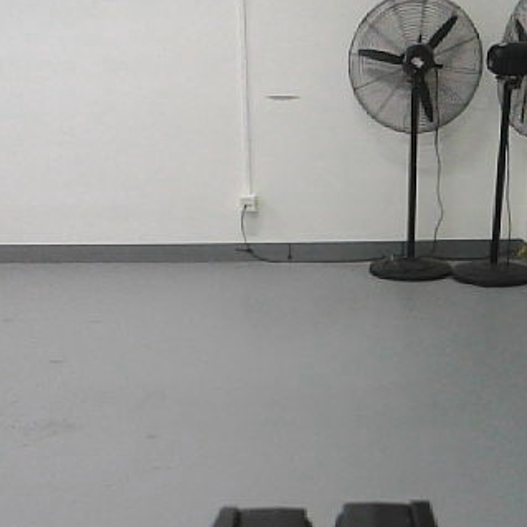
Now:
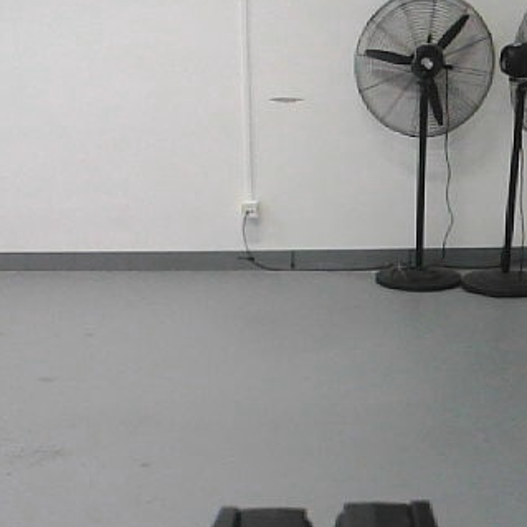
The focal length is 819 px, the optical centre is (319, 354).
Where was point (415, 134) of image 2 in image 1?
[407, 130]
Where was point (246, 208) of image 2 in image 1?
[245, 202]
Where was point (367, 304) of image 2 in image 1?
[362, 294]
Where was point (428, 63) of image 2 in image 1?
[418, 62]
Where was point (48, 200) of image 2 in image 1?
[54, 195]
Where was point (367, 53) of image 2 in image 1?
[360, 53]
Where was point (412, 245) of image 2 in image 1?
[404, 237]
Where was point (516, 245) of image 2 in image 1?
[503, 237]
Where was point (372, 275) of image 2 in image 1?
[366, 266]
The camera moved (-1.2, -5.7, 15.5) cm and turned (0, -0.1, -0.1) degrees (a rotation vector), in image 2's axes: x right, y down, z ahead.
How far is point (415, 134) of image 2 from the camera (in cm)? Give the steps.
Same point in image 1: (407, 130)
Lens distortion: small
Without the rotation = (407, 130) rotated by (0, 0.1, 0.1) degrees = (409, 130)
Disparity in x = 409 - 415 = -6 px, too small to triangulate
Depth ~ 376.1 cm
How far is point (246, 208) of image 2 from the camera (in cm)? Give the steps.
Same point in image 1: (245, 202)
Lens distortion: small
Without the rotation = (245, 202) rotated by (0, 0.1, 0.1) degrees = (247, 202)
Disparity in y = 202 - 208 = -6 px, too small to triangulate
Depth ~ 393.3 cm
